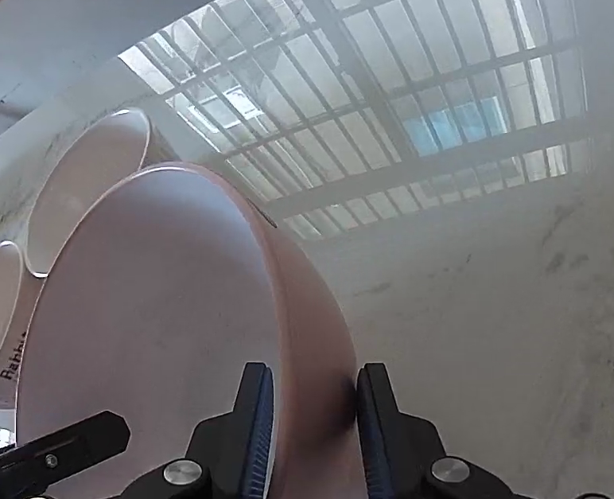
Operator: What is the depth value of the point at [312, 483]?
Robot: Maybe 10.2 centimeters.
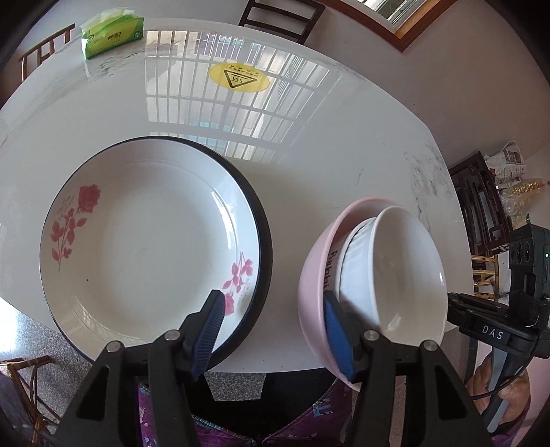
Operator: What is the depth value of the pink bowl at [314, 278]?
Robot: Maybe 11.0 centimeters.
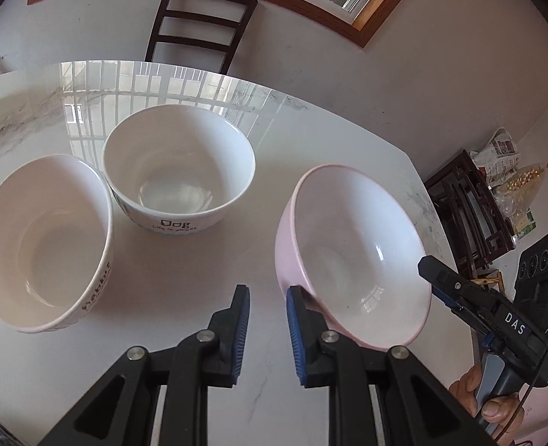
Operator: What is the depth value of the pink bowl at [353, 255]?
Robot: Maybe 20.1 centimeters.
